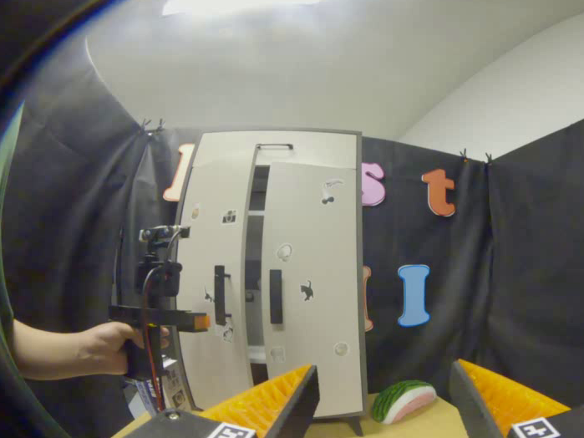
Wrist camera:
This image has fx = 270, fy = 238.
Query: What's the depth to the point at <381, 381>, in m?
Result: around 0.977 m
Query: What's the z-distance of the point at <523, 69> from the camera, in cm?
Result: around 113.0 cm
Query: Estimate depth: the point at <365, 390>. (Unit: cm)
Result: around 61.1 cm
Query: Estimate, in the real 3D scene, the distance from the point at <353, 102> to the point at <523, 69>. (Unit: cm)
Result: around 165.2 cm
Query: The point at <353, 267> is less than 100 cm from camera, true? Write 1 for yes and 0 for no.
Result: 1
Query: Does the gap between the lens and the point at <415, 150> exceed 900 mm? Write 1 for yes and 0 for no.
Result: 1
